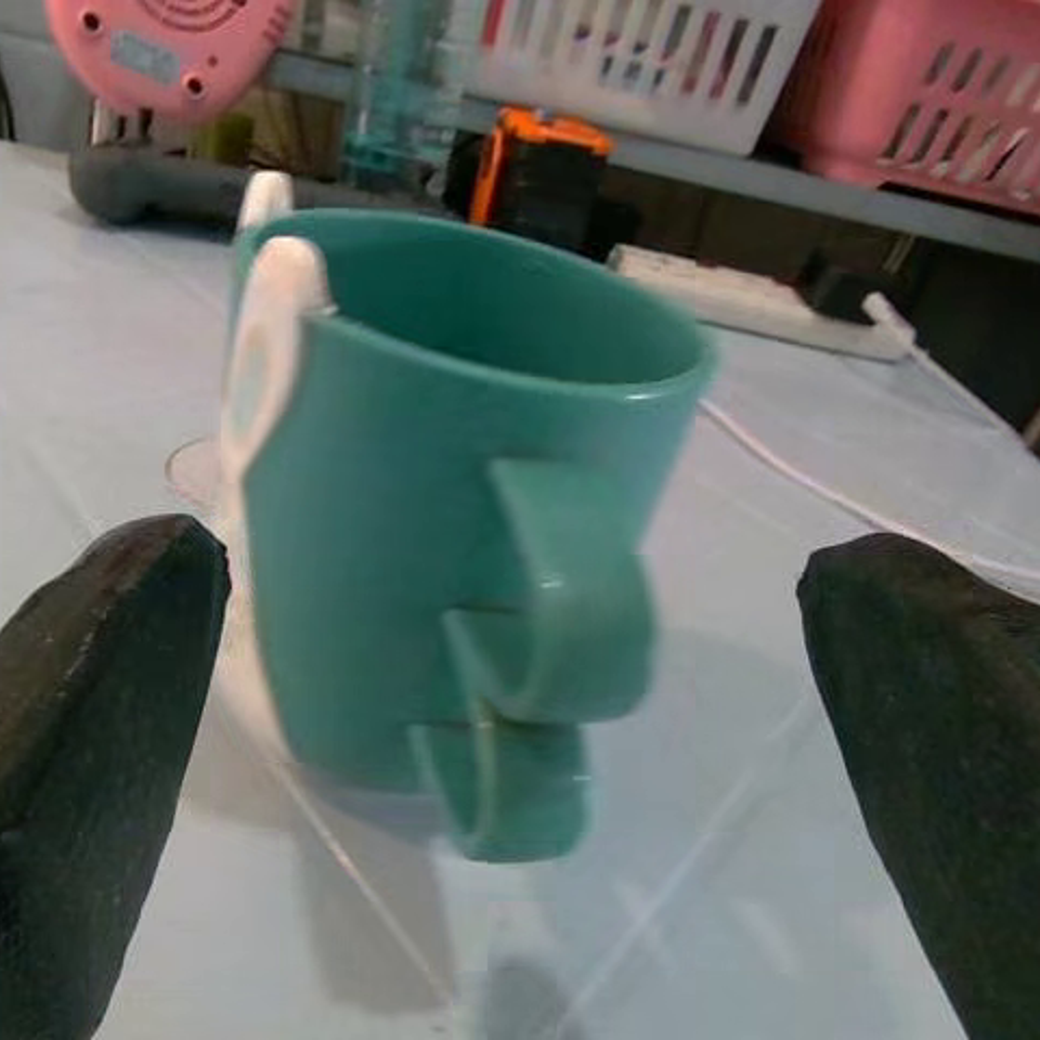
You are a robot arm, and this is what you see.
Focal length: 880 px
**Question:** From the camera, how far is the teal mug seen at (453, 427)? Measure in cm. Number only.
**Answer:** 11.7

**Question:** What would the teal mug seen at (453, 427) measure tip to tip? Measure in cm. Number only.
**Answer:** 11.3

